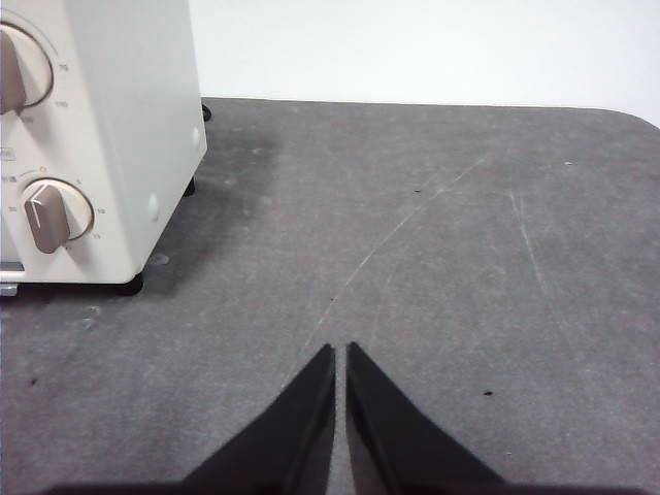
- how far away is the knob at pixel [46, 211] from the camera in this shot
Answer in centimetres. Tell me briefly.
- I'd say 23.5 centimeters.
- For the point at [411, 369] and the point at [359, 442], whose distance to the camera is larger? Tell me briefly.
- The point at [411, 369] is deeper.
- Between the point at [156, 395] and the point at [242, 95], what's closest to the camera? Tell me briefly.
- Closer: the point at [156, 395]
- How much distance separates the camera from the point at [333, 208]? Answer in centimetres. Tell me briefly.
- It's about 42.6 centimeters away.
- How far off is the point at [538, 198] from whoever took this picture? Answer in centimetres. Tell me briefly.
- The camera is 45.8 centimeters from the point at [538, 198].
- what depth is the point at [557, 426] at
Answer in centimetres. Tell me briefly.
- 24.3 centimeters from the camera.
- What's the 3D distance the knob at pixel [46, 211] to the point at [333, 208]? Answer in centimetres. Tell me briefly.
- Estimated: 23.9 centimeters.
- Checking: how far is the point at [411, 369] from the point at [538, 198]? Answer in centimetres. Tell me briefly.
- Estimated: 27.0 centimeters.
